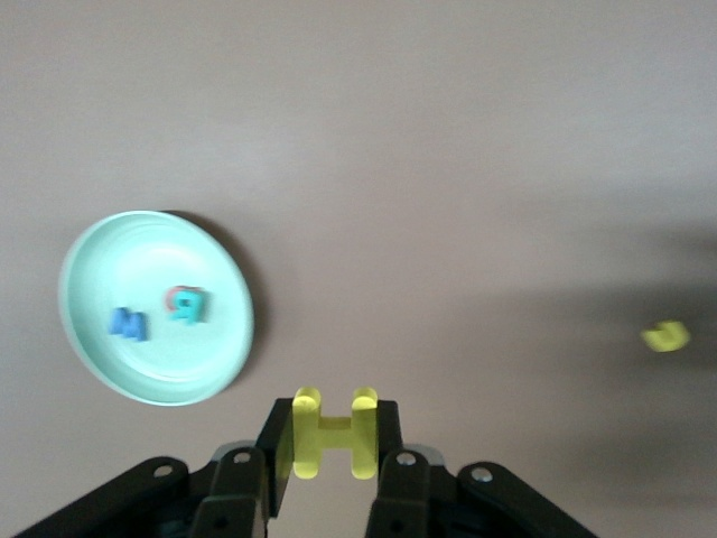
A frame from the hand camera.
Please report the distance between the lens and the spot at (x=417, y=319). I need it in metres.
0.414 metres.
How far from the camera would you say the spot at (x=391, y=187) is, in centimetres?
39.2 centimetres.
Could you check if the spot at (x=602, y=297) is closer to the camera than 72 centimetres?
Yes.
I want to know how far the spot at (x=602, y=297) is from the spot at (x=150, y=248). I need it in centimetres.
43.0 centimetres.
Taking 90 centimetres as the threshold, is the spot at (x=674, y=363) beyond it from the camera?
No.
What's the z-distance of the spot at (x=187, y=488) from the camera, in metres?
0.111 metres.
